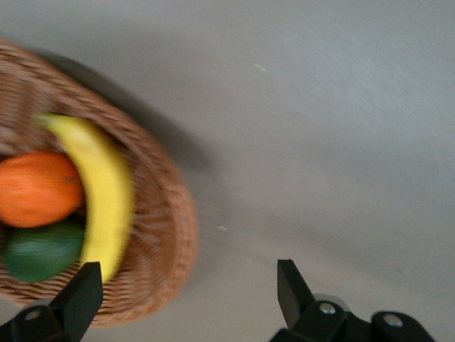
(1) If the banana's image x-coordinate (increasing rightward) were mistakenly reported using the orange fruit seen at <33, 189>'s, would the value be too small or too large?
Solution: too small
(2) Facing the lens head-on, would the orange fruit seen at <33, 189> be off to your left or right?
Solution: right
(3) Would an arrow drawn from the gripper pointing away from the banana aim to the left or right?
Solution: right
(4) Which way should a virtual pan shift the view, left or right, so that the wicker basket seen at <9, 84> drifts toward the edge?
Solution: right
